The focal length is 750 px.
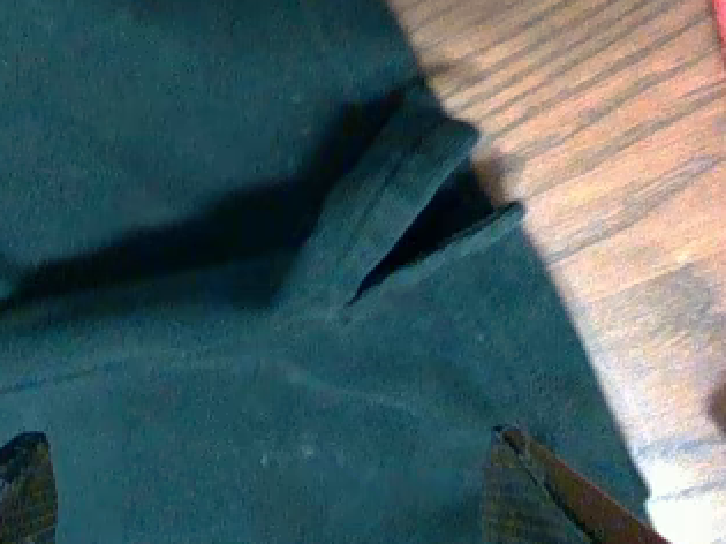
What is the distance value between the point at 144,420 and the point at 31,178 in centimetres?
7.2

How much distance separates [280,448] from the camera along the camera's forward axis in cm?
20.6

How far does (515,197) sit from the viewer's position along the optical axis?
7.39 inches

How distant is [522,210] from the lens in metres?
0.19

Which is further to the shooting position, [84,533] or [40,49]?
[84,533]

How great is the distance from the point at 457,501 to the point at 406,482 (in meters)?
0.01

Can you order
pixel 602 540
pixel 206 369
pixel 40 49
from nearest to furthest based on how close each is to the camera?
pixel 602 540
pixel 40 49
pixel 206 369

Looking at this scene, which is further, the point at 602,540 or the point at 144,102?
the point at 144,102

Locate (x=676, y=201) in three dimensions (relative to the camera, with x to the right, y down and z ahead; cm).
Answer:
(7.5, -1.7, 19.1)

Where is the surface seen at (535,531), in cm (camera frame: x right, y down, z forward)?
(1.7, 2.7, 8.3)

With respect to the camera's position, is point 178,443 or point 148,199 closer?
point 148,199

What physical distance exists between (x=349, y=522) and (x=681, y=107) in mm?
137

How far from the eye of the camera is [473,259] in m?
0.19

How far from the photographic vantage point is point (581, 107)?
182mm

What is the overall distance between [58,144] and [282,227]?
0.194ft

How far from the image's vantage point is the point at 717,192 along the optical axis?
19.1 centimetres

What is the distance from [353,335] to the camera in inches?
7.67

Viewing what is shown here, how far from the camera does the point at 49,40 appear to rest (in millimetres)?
167

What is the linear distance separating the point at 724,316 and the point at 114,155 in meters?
0.16

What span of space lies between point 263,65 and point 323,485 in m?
0.11

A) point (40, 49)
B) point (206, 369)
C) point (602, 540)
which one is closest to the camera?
point (602, 540)

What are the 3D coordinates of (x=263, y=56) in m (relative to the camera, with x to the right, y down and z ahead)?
(-0.024, -0.051, 0.172)

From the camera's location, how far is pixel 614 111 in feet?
0.60
